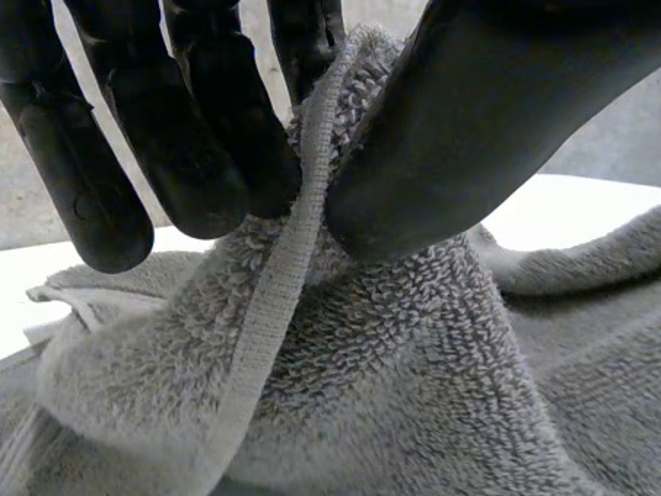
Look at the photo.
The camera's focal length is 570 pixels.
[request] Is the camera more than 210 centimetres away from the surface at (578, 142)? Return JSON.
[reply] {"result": false}
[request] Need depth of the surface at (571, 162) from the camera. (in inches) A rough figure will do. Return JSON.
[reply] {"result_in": 40}
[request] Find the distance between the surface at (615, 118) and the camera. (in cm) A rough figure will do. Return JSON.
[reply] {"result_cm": 107}
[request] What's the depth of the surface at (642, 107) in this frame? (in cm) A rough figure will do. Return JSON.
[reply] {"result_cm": 111}
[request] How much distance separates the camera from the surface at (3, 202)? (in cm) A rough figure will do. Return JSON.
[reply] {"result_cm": 53}
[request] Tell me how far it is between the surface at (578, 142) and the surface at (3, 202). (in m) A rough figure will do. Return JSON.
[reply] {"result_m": 0.90}
